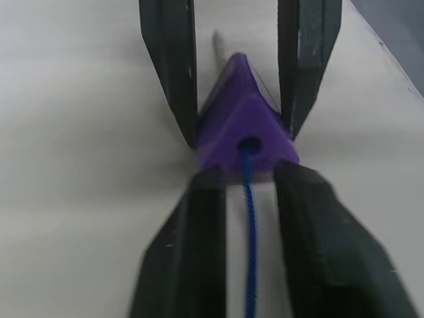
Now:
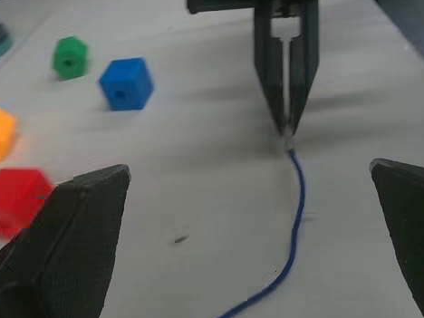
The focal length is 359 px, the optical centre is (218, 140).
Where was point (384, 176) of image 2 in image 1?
on the gripper
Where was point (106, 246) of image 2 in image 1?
on the gripper
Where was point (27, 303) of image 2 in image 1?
on the gripper
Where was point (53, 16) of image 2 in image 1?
out of view
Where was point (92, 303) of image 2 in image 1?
on the gripper
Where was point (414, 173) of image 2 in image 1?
on the gripper
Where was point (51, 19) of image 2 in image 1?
out of view
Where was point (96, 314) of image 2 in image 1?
on the gripper
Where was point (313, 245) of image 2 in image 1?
out of view
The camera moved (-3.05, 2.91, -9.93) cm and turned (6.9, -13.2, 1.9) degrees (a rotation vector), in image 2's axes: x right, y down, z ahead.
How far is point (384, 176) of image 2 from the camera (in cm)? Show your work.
In image 1: it moves with the camera, so can't triangulate
Depth by eye ≈ 9.0 cm
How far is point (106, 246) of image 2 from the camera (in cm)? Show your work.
In image 1: it moves with the camera, so can't triangulate
Depth by eye ≈ 8.2 cm
